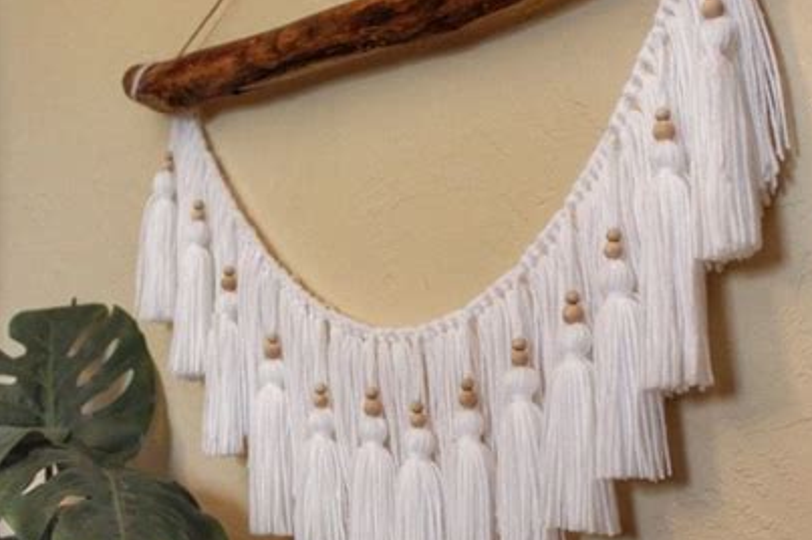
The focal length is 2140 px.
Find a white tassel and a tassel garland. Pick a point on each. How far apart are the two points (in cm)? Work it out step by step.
White tassel: at (671, 275), depth ≈ 145.3 cm
Tassel garland: at (494, 353), depth ≈ 156.5 cm
Gap in the image plane ≈ 12.8 cm
Depth gap = 156.5 - 145.3 = 11.2 cm
Total distance = √(gap in the image plane² + depth gap²) = √(12.8² + 11.2²) = 17.0 cm
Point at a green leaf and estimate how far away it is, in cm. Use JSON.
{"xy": [107, 518], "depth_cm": 154.9}
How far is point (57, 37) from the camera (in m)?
1.93
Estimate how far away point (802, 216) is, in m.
1.44
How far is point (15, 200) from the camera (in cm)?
194.3
